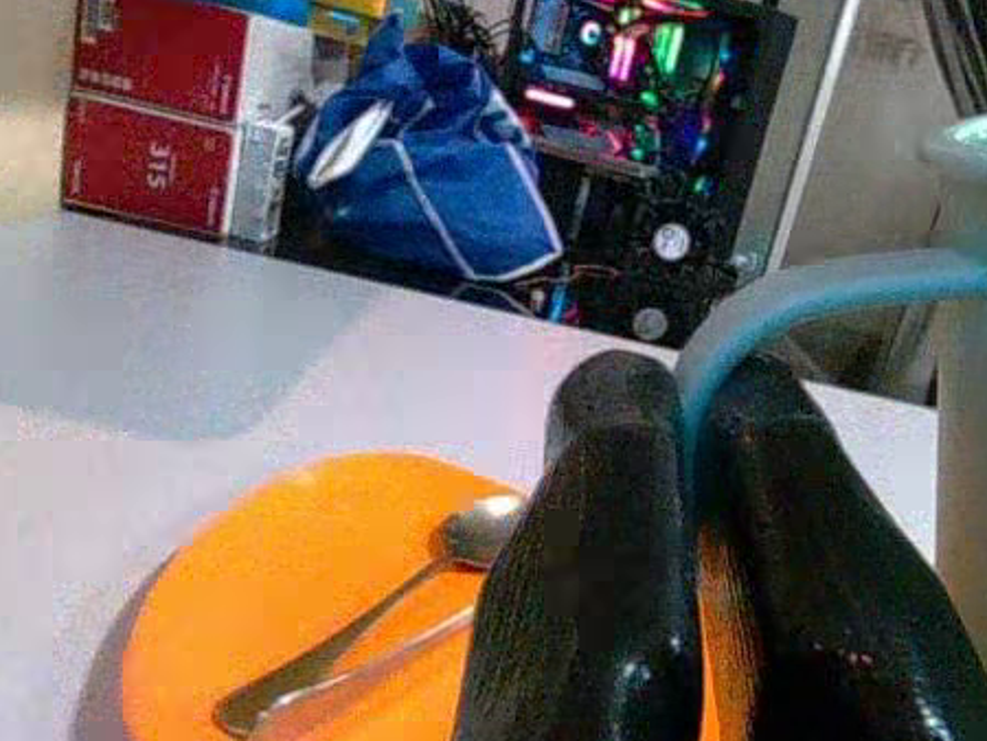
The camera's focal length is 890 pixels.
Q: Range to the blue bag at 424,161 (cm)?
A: 89.5 centimeters
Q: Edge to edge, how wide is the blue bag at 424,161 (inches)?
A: 10.5 inches
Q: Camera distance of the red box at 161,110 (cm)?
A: 81.9 centimeters
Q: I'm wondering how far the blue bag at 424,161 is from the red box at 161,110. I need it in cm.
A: 24.2 centimeters
